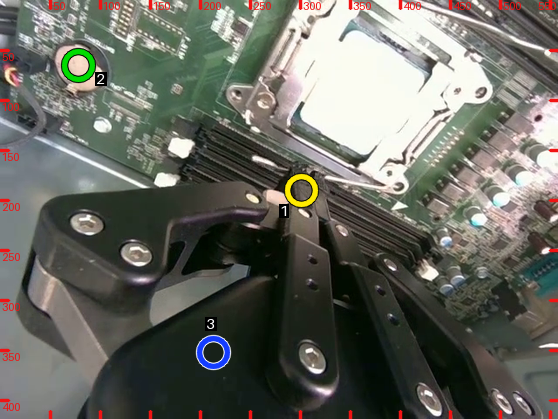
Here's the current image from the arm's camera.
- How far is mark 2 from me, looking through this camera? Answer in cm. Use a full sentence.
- The estimated depth of mark 2 from the camera is 14.9 cm.
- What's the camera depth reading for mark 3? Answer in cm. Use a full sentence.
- The depth at mark 3 is 6.2 cm.
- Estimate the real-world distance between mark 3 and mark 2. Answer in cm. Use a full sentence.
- The distance of mark 3 from mark 2 is about 14.5 cm.
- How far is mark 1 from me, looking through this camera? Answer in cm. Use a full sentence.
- The distance from the camera to mark 1 comes out to 13.8 cm.
